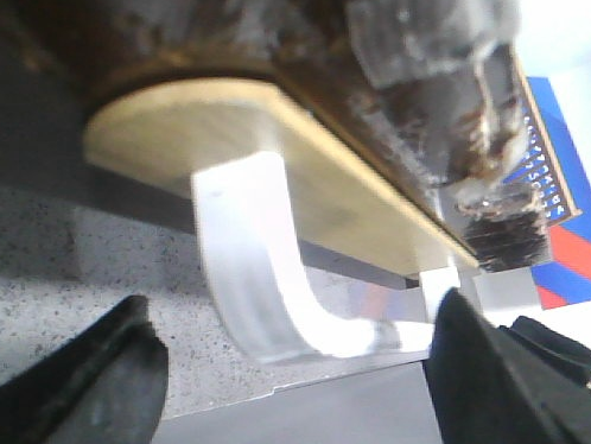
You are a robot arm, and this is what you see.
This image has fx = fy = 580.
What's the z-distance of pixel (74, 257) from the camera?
255 mm
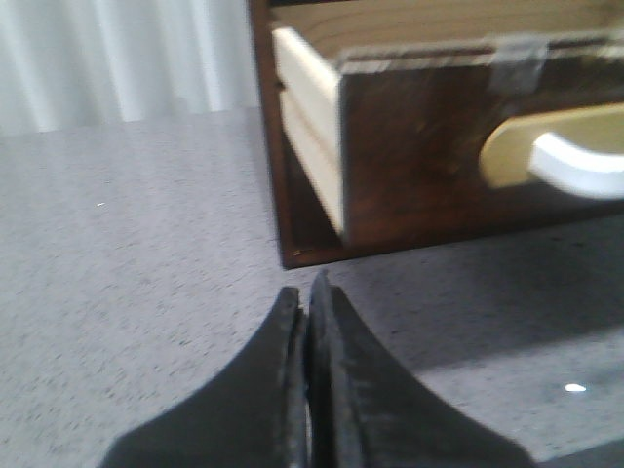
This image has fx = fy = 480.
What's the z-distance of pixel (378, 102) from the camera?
163 mm
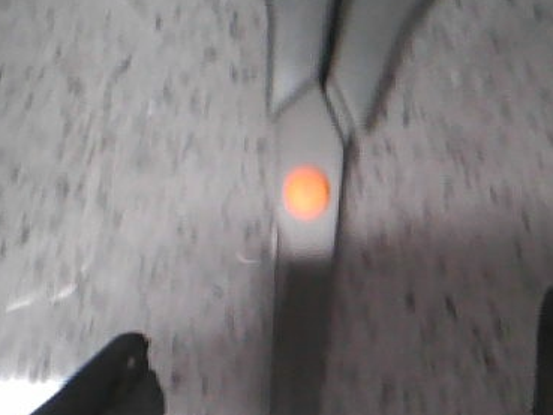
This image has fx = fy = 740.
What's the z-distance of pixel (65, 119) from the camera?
174 mm
